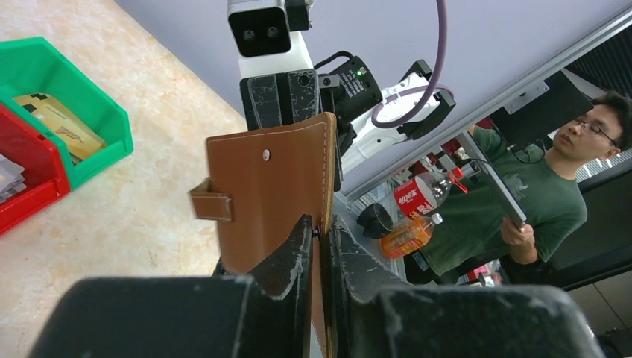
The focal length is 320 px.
[request] Looking at this photo, what's the depth of the point at (x=94, y=33) in mm?
[reply] about 613 millimeters
[request] Which is at less depth: the point at (x=604, y=256) or the point at (x=165, y=168)?
[reply] the point at (x=165, y=168)
[request] Tell me which of the point at (x=589, y=265) and the point at (x=466, y=30) sits nearer to the lens.
[reply] the point at (x=466, y=30)
[request] the depth at the point at (x=423, y=53) in mm?
[reply] about 778 millimeters
[request] Depth reading at the point at (x=501, y=71) in mm?
[reply] about 789 millimeters
[request] how far between the point at (x=604, y=256) and the point at (x=165, y=168)
(Unit: mm)
[reply] about 4087 millimeters
